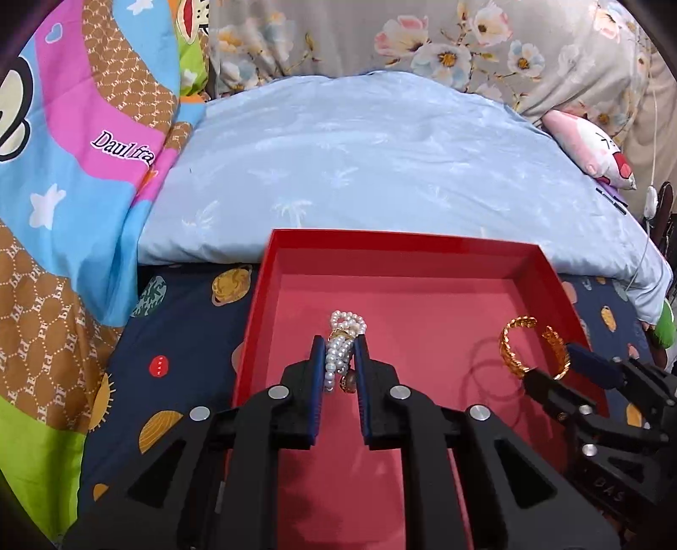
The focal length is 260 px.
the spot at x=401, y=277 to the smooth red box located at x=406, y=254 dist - 25 mm
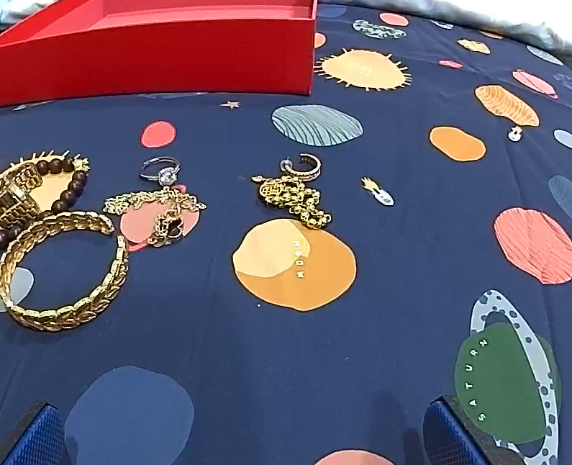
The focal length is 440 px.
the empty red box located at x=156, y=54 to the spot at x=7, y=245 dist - 150 mm
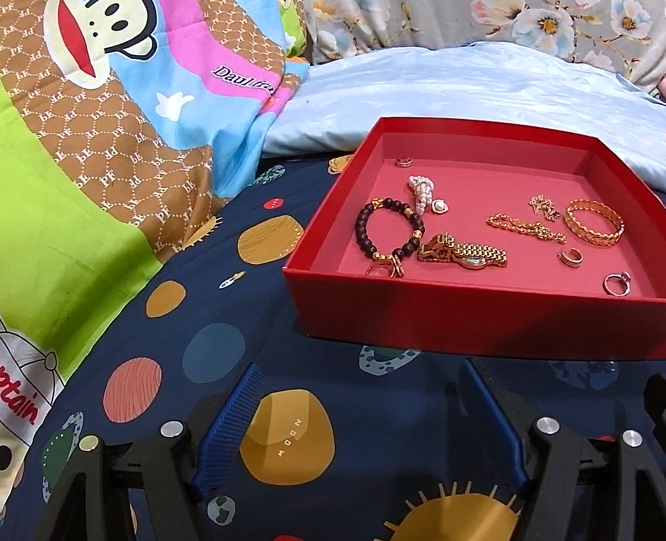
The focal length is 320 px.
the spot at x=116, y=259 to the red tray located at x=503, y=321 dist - 274 mm
